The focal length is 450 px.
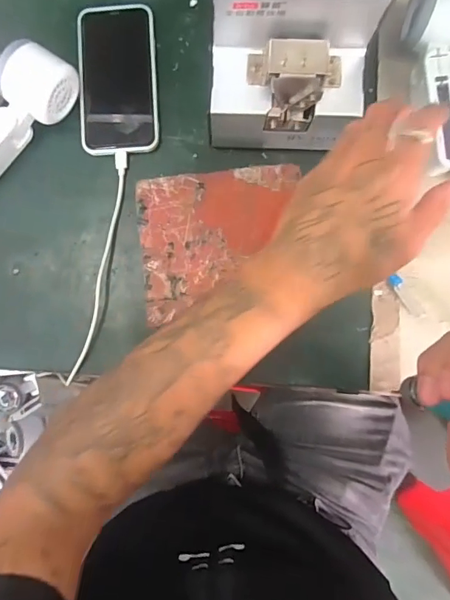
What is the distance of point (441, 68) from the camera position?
0.396 m

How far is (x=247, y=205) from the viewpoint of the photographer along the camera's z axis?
39.2cm

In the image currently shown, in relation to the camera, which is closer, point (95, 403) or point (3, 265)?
point (95, 403)

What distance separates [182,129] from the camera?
43.7 centimetres

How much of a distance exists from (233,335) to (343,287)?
0.258 ft

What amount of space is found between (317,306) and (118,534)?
0.348 metres

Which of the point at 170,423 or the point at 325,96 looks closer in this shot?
the point at 170,423

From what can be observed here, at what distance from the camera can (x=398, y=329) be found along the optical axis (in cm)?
42.6

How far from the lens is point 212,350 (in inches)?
11.68

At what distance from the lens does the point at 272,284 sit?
0.971 feet

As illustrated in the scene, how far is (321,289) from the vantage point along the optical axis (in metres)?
0.297

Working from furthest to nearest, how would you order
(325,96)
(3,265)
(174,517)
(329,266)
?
(174,517) > (3,265) > (325,96) > (329,266)

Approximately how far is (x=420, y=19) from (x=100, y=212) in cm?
33.3

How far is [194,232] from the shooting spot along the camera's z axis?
15.38 inches

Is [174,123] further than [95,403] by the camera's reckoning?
Yes

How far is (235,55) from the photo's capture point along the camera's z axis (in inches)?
14.15

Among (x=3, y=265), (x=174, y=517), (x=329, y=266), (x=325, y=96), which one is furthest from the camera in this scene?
(x=174, y=517)

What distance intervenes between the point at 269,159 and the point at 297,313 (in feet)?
0.647

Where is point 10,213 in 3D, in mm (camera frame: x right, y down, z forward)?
(-211, -85, 433)

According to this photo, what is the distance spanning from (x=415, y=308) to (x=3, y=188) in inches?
16.13

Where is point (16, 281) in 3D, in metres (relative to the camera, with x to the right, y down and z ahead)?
(-0.199, -0.018, 0.425)

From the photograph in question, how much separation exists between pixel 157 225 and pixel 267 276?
135mm

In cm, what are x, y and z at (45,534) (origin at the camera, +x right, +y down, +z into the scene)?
(-10.9, 14.1, 27.7)
